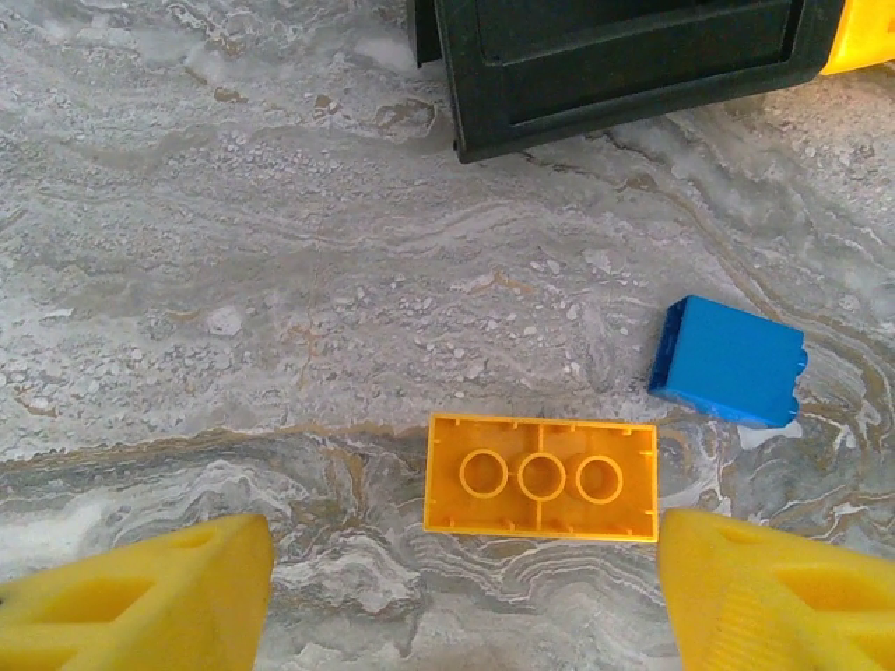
<question>In pixel coordinates where y counts downward from the top row, which of the yellow lego @ (505, 475) or the blue lego @ (729, 362) has the larger y value?</question>
<answer>the yellow lego</answer>
<question>A graduated filter darkens the photo progressively toward its bottom edge. Which of the yellow lego @ (505, 475) or the blue lego @ (729, 362) gets darkened more?</question>
<answer>the yellow lego</answer>
<question>Which way could the yellow lego @ (505, 475) slide in the image and risk hitting the blue lego @ (729, 362), left or right?</question>
<answer>right</answer>
<question>If I put my fingers on the left side of the yellow lego @ (505, 475), from the camera's view, are they between the yellow lego @ (505, 475) and the blue lego @ (729, 362)?</question>
<answer>no</answer>
